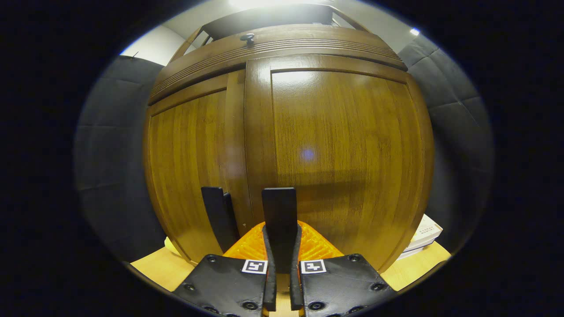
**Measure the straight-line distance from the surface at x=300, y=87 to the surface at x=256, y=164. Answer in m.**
0.113 meters

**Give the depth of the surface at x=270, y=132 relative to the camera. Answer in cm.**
15.1 centimeters

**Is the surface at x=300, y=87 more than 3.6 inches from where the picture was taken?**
yes

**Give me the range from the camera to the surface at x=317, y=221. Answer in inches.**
6.1 inches

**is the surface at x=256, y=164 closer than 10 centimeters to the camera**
no

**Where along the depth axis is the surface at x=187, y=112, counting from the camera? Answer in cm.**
17.6 centimeters

